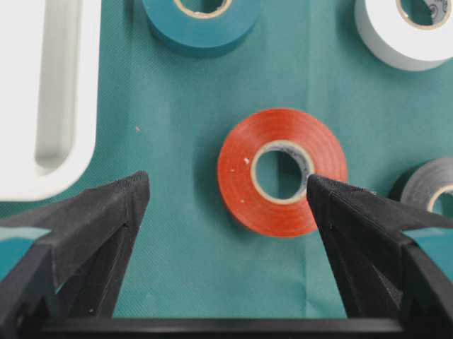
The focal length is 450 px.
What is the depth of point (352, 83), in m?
0.29
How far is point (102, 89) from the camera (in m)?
0.27
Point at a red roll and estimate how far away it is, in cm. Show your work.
Position in the image: (285, 130)
Opposite edges: (245, 226), (311, 116)
Apparent size = √((311 - 245)² + (226 - 116)²) = 128 px
Physical size ≈ 7.5 cm
Distance = focal length · physical size / apparent size = 450 · 7.5 / 128 = 26.4 cm
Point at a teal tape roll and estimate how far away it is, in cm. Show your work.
Position in the image: (192, 33)
Opposite edges: (152, 28), (250, 28)
Apparent size = 250 - 152 = 98 px
Physical size ≈ 5.8 cm
Distance = focal length · physical size / apparent size = 450 · 5.8 / 98 = 26.6 cm
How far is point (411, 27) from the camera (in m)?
0.28
